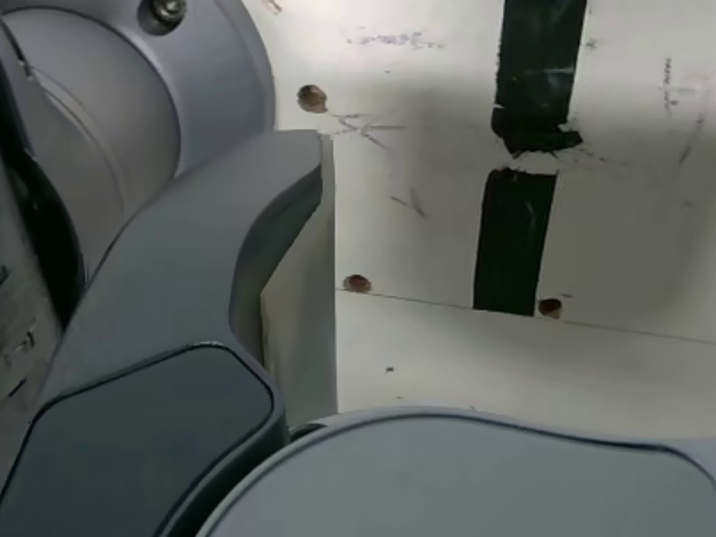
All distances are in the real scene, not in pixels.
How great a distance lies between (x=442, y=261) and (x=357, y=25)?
82 millimetres

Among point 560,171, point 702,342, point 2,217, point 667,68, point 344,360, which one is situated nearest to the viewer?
point 2,217

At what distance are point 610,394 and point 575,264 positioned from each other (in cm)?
5.9

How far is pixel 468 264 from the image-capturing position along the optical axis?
225 mm

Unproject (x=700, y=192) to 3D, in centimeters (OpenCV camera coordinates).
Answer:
(9.3, -2.1, 19.4)

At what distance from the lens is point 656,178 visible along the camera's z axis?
194mm

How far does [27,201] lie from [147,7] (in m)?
0.073

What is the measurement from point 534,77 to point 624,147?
0.105 feet

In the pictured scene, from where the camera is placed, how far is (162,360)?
7.4cm

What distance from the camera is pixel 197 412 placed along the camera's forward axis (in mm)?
69

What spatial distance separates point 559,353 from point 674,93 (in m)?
0.098

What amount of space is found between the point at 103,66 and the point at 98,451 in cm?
13.3

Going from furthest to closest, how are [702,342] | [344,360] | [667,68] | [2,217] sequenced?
[344,360] → [702,342] → [667,68] → [2,217]

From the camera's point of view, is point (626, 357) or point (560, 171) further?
point (626, 357)

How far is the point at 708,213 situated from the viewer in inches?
7.77

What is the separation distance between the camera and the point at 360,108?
197 millimetres

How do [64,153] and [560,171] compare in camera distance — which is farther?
[560,171]

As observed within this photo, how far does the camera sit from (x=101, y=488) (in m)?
0.063

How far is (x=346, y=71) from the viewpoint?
19.1 cm

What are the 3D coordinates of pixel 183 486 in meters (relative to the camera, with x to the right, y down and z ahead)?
(-0.016, 0.020, 0.063)

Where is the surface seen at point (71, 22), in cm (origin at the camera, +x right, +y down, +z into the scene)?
(-7.7, -6.6, 17.6)

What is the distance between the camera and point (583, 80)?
0.180 meters
